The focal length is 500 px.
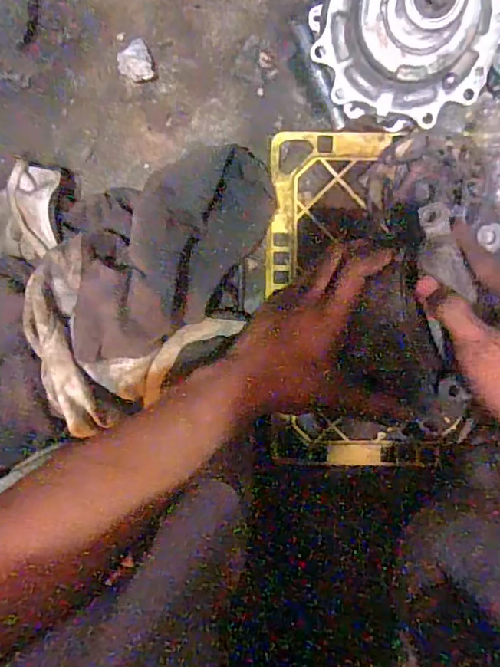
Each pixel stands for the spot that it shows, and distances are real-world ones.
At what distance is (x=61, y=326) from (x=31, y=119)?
220 mm

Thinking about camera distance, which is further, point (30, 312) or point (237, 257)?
point (237, 257)

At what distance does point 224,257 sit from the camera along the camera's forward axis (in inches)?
18.56

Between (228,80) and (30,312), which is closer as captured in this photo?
(30,312)

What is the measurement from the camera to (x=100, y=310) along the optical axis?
1.391 feet

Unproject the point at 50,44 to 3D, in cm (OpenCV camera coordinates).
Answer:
(-19.2, -27.8, 48.1)

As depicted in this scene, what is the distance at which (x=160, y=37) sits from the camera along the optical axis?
1.548ft

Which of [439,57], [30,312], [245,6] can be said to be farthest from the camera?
[245,6]

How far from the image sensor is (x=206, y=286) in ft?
1.545

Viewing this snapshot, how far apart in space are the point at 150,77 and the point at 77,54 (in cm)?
7.8

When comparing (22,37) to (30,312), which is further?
(22,37)

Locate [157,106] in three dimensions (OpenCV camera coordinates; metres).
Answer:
(-0.089, -0.218, 0.480)

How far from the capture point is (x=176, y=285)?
455mm

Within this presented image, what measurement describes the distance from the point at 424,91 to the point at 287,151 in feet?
0.478

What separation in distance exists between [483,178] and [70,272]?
1.189 feet

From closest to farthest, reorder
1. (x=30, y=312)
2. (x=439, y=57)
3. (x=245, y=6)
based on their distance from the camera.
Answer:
(x=439, y=57), (x=30, y=312), (x=245, y=6)

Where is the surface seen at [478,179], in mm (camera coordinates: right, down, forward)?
(197, -133, 430)

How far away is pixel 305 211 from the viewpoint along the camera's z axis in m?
0.481

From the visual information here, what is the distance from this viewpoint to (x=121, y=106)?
48.1cm

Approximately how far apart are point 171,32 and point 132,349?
30.0cm

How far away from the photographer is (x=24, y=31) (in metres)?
0.479

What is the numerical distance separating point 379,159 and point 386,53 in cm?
14.7

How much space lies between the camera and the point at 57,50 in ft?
1.580
